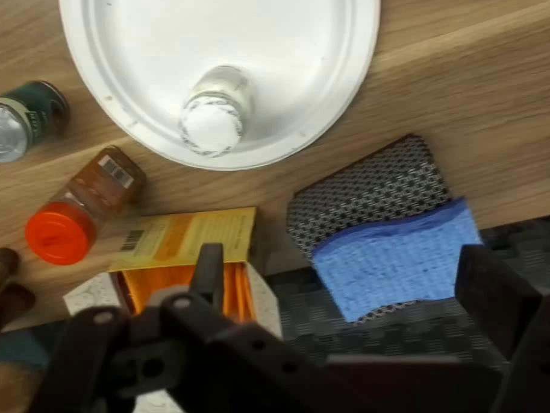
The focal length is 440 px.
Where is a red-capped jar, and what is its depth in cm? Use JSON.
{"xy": [76, 211], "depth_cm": 29.7}
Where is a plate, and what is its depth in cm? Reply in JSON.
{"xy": [103, 51], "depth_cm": 32.4}
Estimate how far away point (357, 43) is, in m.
0.303
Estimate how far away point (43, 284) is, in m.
0.465
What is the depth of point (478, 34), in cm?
30.9
